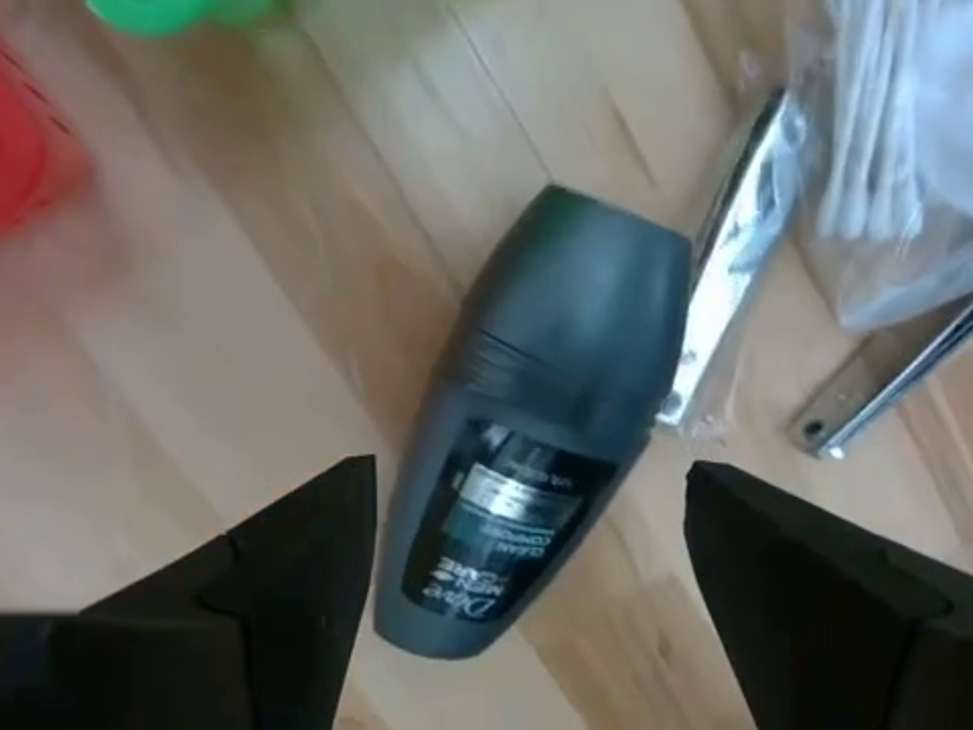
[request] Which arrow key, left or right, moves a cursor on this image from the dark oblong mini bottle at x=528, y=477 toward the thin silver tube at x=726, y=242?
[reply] Right.
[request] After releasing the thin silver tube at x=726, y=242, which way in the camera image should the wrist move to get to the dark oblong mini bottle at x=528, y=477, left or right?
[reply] Left.
